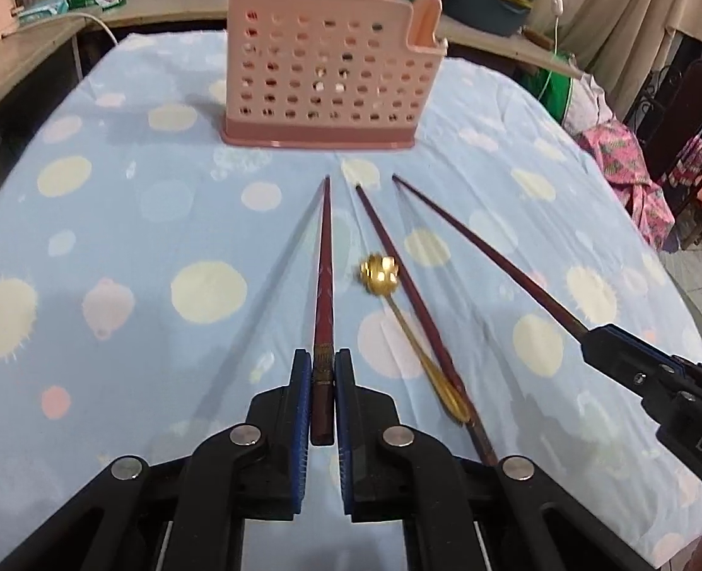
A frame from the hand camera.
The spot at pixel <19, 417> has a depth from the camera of 14.5 cm.
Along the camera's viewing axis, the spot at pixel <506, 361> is 23.7 cm out.
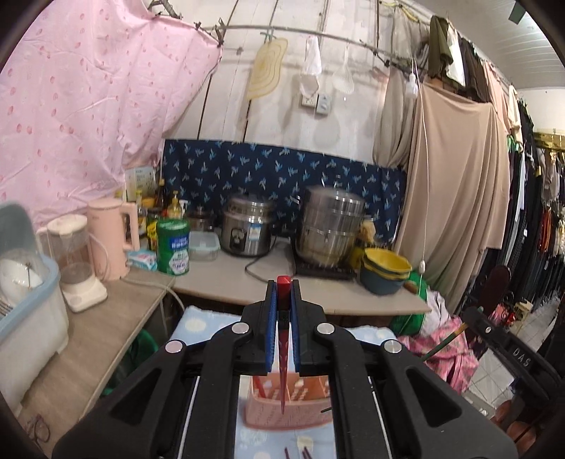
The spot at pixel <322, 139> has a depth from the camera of 121.1 cm.
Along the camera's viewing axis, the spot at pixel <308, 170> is 114.3 cm out.
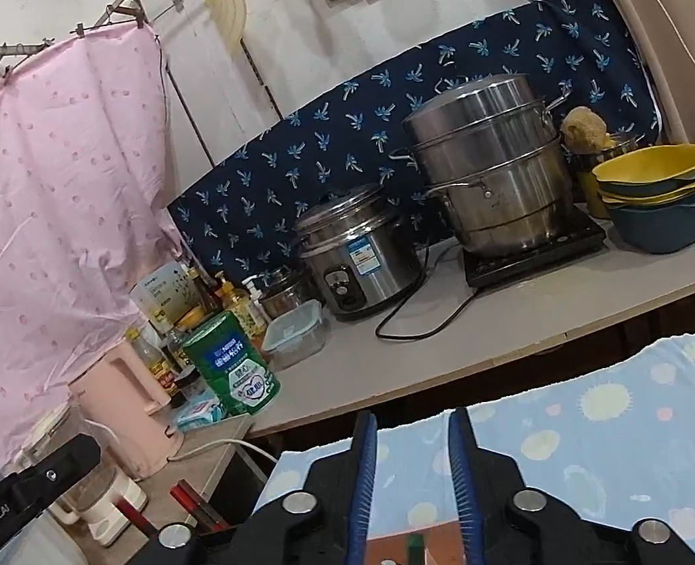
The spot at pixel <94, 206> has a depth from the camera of 99.6 cm.
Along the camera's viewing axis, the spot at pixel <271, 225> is 123.5 cm out.
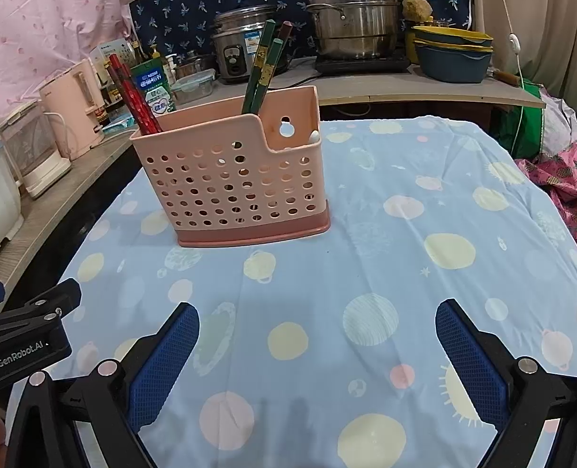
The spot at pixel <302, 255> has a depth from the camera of 29.8 cm.
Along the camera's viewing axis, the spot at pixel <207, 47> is 107.3 cm out.
